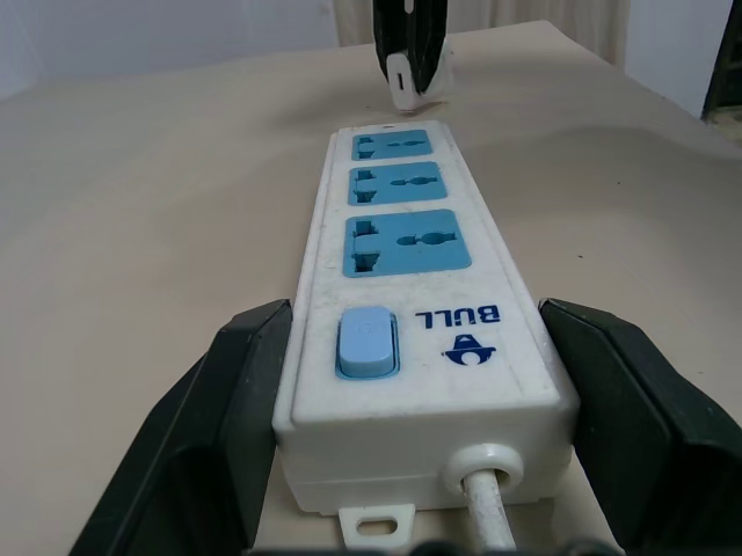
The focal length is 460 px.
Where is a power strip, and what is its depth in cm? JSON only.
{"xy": [423, 381], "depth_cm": 8.5}
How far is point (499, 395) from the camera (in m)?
0.080
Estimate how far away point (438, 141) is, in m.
0.200
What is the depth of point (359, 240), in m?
0.130
